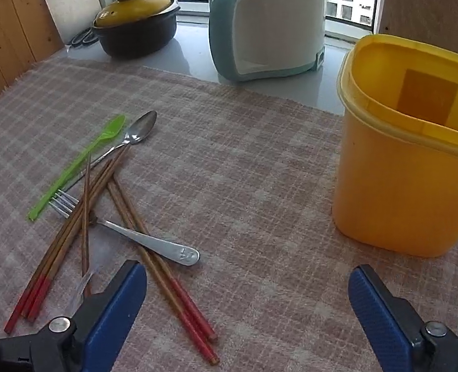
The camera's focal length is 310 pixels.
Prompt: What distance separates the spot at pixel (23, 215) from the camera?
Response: The camera is separated from the spot at pixel (23, 215) by 29.7 centimeters.

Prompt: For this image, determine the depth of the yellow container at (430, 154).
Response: The yellow container at (430, 154) sits 13.3 centimeters from the camera.

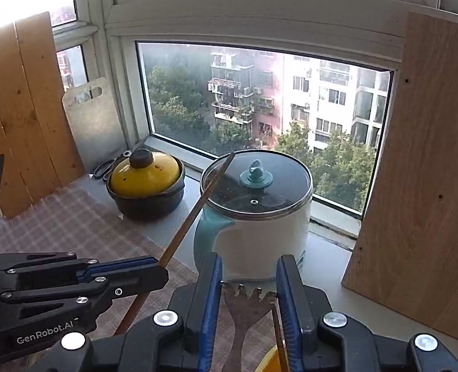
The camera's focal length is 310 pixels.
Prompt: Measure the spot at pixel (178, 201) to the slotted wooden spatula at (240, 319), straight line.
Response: Between the spot at pixel (178, 201) and the slotted wooden spatula at (240, 319), the distance is 51.1 centimeters.

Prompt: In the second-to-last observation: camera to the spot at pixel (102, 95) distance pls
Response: Along the camera's viewing axis, the spot at pixel (102, 95) is 43.0 centimeters out.

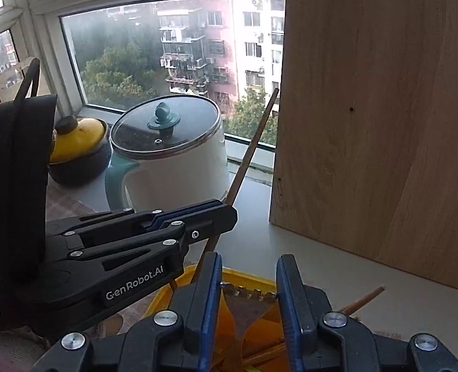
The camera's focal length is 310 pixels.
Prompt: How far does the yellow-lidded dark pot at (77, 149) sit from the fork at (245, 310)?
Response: Between the fork at (245, 310) and the yellow-lidded dark pot at (77, 149), the distance is 51.9 centimeters.

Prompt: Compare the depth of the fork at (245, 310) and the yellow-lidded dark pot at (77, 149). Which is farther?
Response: Of the fork at (245, 310) and the yellow-lidded dark pot at (77, 149), the more remote from the camera is the yellow-lidded dark pot.

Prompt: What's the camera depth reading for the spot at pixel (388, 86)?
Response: The estimated depth of the spot at pixel (388, 86) from the camera is 27.7 centimeters.

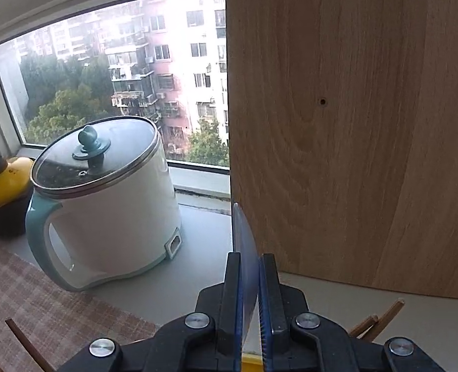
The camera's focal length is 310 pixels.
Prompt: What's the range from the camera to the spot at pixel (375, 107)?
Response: Seen from the camera, the spot at pixel (375, 107) lies at a depth of 23.0 centimeters.

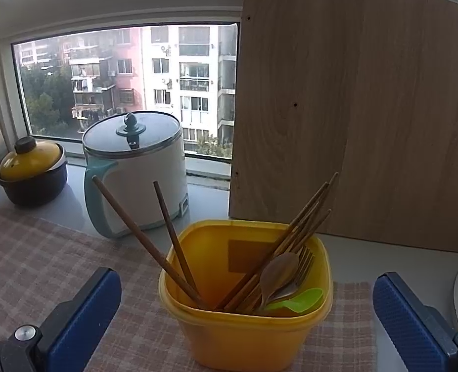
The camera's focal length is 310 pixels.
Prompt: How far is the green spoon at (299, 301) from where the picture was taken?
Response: The distance from the camera to the green spoon at (299, 301) comes out to 26.6 centimeters.

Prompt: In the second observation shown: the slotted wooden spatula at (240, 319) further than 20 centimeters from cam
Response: No.

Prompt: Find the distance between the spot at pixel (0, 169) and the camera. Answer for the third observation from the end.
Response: Along the camera's viewing axis, the spot at pixel (0, 169) is 9.9 centimeters out.

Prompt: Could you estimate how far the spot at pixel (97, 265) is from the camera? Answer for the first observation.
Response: Relative to the camera, the spot at pixel (97, 265) sits at a depth of 25.3 centimeters.

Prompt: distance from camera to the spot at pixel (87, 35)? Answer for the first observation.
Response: The range from the camera to the spot at pixel (87, 35) is 61.4 centimeters.

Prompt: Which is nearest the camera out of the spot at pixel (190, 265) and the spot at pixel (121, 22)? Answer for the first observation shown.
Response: When the spot at pixel (190, 265) and the spot at pixel (121, 22) are compared by distance to the camera, the closer is the spot at pixel (190, 265).

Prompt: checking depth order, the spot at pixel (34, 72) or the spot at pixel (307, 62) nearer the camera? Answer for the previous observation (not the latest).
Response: Checking the spot at pixel (34, 72) against the spot at pixel (307, 62), the one with less depth is the spot at pixel (307, 62).

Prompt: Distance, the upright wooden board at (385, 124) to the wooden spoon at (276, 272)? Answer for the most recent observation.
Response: A string stretched from the upright wooden board at (385, 124) to the wooden spoon at (276, 272) would measure 27.9 centimeters.

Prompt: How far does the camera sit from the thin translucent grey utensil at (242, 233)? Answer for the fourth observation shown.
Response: Relative to the camera, the thin translucent grey utensil at (242, 233) sits at a depth of 12.3 centimeters.

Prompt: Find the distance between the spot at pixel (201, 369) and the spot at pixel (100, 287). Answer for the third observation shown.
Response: The direct distance between the spot at pixel (201, 369) and the spot at pixel (100, 287) works out to 6.6 centimeters.

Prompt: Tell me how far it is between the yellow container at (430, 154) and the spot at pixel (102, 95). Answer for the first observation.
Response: The spot at pixel (102, 95) lies at a distance from the yellow container at (430, 154) of about 44.2 centimeters.

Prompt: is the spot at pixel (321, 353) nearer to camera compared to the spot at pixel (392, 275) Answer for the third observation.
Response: Yes.

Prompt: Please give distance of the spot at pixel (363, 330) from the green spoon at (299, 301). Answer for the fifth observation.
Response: The vector from the spot at pixel (363, 330) to the green spoon at (299, 301) has a length of 14.7 centimeters.

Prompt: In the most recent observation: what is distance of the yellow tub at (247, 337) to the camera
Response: The yellow tub at (247, 337) lies at roughly 22.9 centimeters from the camera.

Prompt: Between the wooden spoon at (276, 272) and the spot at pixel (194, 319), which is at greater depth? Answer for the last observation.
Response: Between the wooden spoon at (276, 272) and the spot at pixel (194, 319), the one lying at greater depth is the wooden spoon at (276, 272).

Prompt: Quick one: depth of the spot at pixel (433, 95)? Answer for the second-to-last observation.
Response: Seen from the camera, the spot at pixel (433, 95) lies at a depth of 20.4 centimeters.

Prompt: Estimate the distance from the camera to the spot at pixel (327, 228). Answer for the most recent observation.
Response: The photo places the spot at pixel (327, 228) at a depth of 49.2 centimeters.

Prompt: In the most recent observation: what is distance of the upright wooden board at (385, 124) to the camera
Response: In camera coordinates, the upright wooden board at (385, 124) has a depth of 39.8 centimeters.

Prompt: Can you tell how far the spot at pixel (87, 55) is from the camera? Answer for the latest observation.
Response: In camera coordinates, the spot at pixel (87, 55) has a depth of 59.6 centimeters.

